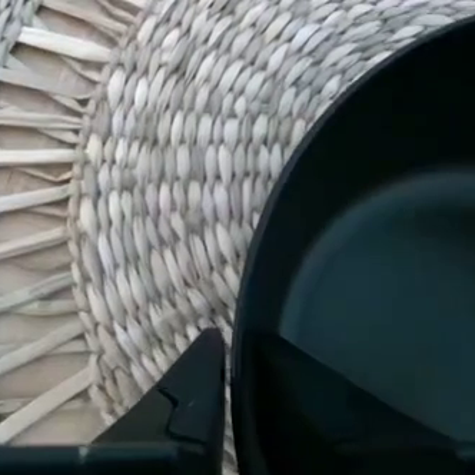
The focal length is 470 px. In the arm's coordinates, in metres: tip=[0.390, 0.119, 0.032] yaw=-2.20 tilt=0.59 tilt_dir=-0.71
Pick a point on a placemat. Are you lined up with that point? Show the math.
Placemat: at (15, 215)
Where the gripper would land: (217, 351)
Offset right in the image: about -0.064 m
Offset up in the image: about 0.042 m
Image right, in the arm's axes = (cos(yaw), sin(yaw)) = (cos(-2.20), sin(-2.20)) = (-0.589, -0.808)
Image up, in the arm's axes = (-sin(yaw), cos(yaw)) = (0.808, -0.589)
Move = offset right * image right + offset up * image up = -0.064 * (-0.589, -0.808) + 0.042 * (0.808, -0.589) = (0.072, 0.027) m
Target = tip + move = (0.390, 0.119) + (0.072, 0.027) = (0.462, 0.146) m
Distance to move = sqrt(0.072^2 + 0.027^2) = 0.077 m
Lined up (within 0.02 m)? 0.077 >= 0.02, so no
